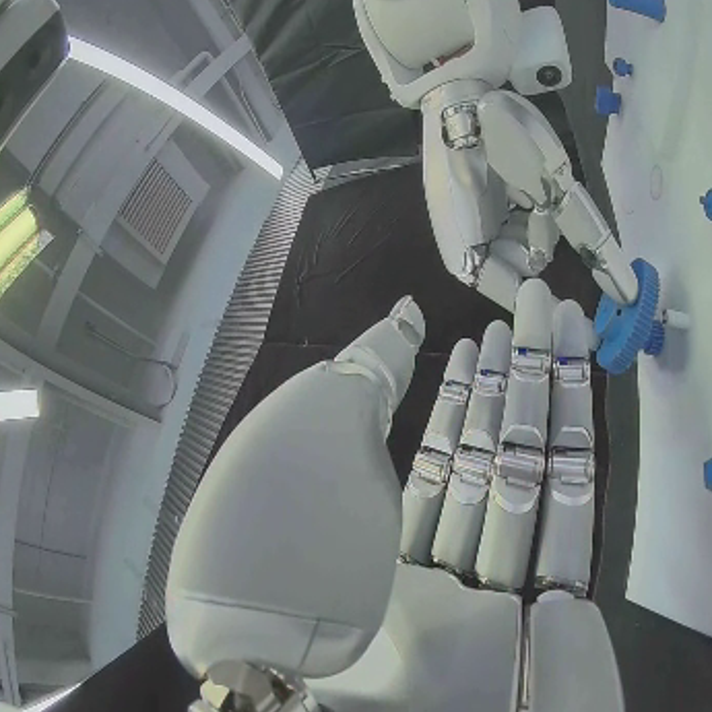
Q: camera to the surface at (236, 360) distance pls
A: 151.3 centimetres
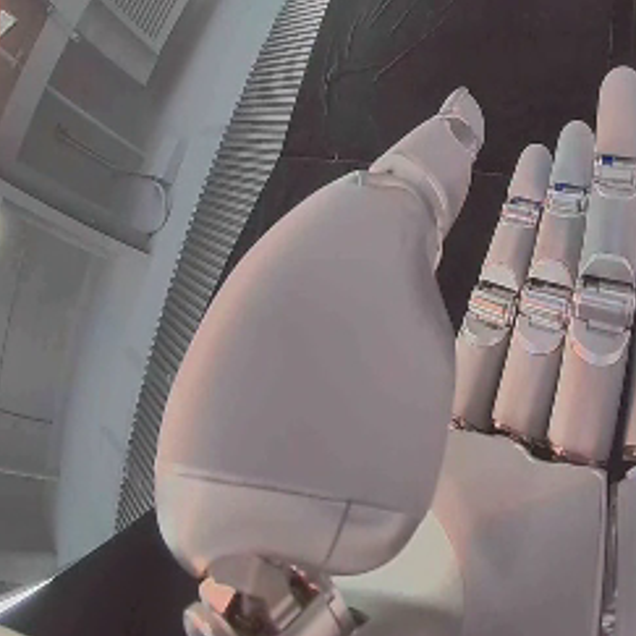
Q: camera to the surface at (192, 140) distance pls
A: 193.9 centimetres
